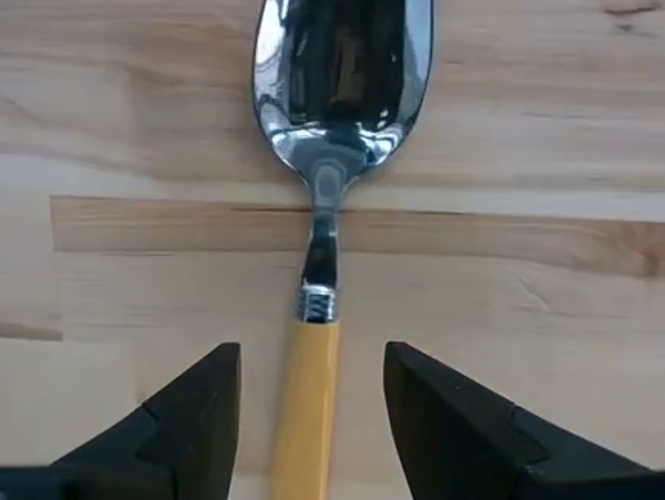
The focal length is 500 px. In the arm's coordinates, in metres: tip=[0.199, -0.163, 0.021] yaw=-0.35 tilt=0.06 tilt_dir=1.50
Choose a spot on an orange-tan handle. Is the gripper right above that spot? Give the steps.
Orange-tan handle: at (311, 384)
Where the gripper would land: (311, 319)
Offset right in the image ≈ 0.000 m
Offset up in the image ≈ -0.020 m
Image right, in the arm's axes = (cos(yaw), sin(yaw)) = (cos(-0.35), sin(-0.35)) = (0.939, -0.343)
Image up, in the arm's axes = (-sin(yaw), cos(yaw)) = (0.343, 0.939)
Move = offset right × image right + offset up × image up = 0.000 × (0.939, -0.343) + (-0.020) × (0.343, 0.939) = (-0.007, -0.019) m
New position = tip + move = (0.199, -0.163) + (-0.007, -0.019) = (0.192, -0.182) m
Length of the move = √((-0.007)² + (-0.019)²) = 0.02025 m
Lined up (within 0.02 m)? 0.02025 ≥ 0.02, so no
